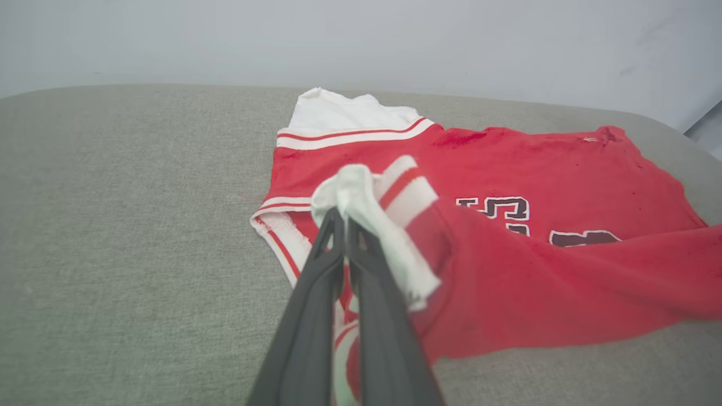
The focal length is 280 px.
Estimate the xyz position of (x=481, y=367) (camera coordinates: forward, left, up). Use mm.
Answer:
(160, -72, -102)

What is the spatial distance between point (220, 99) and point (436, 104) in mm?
271

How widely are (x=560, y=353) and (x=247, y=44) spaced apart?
1.830 feet

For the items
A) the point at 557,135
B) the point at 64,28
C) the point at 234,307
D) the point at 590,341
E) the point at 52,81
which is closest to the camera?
the point at 234,307

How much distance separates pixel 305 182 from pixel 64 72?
0.542m

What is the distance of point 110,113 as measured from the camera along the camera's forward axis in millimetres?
273

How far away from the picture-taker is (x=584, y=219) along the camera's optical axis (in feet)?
0.818

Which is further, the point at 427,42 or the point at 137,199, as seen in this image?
the point at 427,42

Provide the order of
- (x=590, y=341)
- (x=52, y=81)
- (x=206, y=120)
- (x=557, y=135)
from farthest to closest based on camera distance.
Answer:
(x=52, y=81)
(x=557, y=135)
(x=206, y=120)
(x=590, y=341)

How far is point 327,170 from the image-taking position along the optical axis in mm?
229

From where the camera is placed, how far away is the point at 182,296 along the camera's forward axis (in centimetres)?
15.9

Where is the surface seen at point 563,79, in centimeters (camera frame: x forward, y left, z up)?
(62.5, -47.0, 26.5)

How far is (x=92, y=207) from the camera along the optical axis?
0.190 m

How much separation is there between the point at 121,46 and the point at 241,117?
0.332 meters

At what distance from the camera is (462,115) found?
354 millimetres

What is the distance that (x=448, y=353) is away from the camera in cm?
16.3

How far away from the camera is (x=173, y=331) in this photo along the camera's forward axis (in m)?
0.147

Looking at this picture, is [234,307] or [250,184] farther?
[250,184]

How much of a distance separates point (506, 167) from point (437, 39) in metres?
0.344

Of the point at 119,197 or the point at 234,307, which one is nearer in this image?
the point at 234,307

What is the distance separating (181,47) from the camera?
44.6cm

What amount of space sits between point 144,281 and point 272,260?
0.075 metres

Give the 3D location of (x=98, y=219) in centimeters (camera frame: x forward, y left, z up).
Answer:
(18.4, 17.9, -1.7)
